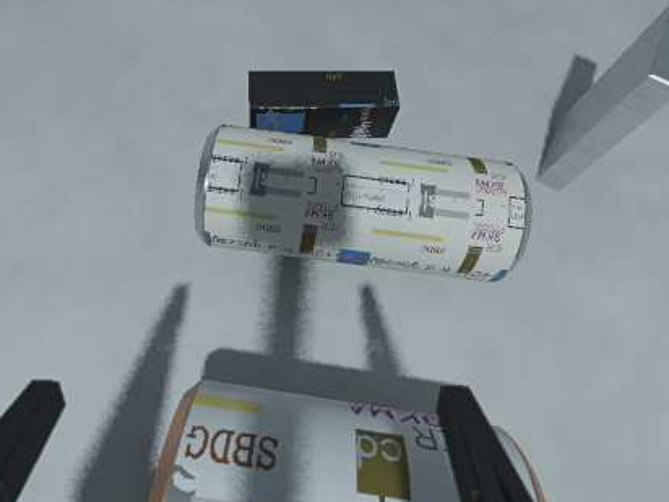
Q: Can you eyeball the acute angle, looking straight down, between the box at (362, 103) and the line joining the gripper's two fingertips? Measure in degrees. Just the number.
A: 4
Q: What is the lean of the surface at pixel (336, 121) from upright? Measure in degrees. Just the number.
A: 0
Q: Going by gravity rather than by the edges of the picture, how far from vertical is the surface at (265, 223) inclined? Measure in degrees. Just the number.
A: 36
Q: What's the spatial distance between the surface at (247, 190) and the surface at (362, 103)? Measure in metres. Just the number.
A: 0.08
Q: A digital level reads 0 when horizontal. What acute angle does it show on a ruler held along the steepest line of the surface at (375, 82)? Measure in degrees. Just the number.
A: 0
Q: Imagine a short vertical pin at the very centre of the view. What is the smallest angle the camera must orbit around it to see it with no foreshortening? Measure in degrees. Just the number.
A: 69
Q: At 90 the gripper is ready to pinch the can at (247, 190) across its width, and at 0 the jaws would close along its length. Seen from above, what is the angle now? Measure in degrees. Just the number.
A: 5
